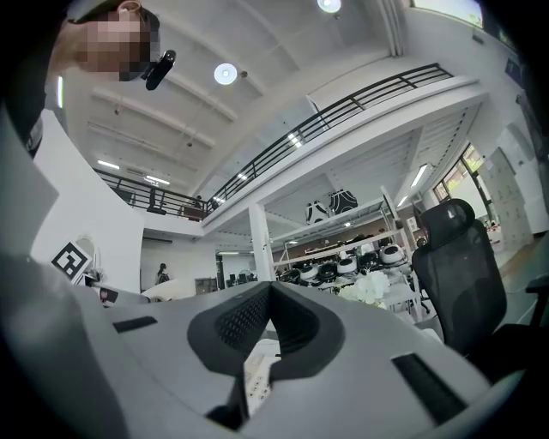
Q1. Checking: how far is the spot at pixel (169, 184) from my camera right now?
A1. About 5.8 meters.

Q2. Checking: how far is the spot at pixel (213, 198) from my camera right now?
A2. About 4.3 meters.

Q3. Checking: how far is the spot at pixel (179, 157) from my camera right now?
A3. About 4.9 meters.

